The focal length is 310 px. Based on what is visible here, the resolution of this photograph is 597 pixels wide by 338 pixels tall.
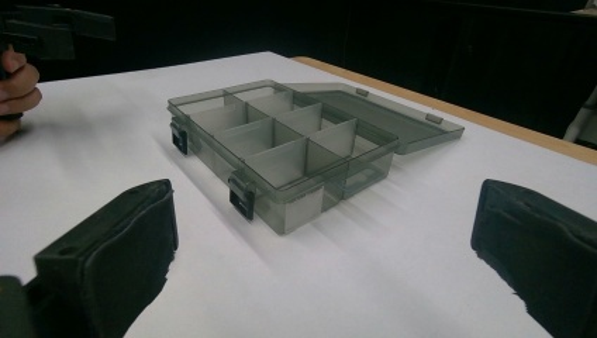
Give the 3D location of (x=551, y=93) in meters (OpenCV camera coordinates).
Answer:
(0.951, -0.282, 1.141)

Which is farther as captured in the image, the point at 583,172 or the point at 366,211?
the point at 583,172

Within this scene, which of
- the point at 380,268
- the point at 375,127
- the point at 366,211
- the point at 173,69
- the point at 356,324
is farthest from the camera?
the point at 173,69

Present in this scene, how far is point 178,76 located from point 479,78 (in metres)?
1.203

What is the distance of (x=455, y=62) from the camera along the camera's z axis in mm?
1255

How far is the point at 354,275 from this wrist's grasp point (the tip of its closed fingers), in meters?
0.107

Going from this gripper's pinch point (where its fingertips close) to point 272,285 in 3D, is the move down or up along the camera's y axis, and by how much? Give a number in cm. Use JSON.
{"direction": "down", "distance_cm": 6.4}

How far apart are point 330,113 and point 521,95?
1229 mm

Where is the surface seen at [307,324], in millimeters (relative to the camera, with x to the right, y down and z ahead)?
(5, 85, 167)

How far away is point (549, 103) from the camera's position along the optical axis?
1158 mm

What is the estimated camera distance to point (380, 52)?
1388mm

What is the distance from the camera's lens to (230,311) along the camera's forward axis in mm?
170

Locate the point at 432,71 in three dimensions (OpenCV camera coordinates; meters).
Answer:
(0.581, -0.421, 1.312)

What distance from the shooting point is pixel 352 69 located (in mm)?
1490

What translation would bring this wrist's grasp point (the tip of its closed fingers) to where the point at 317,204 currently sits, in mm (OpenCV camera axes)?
(6, 20, 114)

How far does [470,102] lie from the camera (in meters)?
1.292

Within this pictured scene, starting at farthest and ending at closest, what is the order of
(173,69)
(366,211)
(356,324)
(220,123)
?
1. (173,69)
2. (220,123)
3. (366,211)
4. (356,324)

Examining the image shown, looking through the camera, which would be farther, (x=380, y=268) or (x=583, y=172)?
(x=583, y=172)

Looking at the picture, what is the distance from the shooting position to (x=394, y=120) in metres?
0.385

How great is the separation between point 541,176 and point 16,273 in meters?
0.435

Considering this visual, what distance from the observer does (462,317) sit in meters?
0.174

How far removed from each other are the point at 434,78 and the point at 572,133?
0.567 m

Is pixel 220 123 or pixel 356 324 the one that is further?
pixel 220 123

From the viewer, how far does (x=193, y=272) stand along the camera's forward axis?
0.191m

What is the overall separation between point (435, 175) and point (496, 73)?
3.839 ft

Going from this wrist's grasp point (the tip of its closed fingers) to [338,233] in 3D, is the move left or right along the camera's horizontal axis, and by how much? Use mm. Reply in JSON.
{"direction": "right", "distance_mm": 21}

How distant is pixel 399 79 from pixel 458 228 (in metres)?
1.300
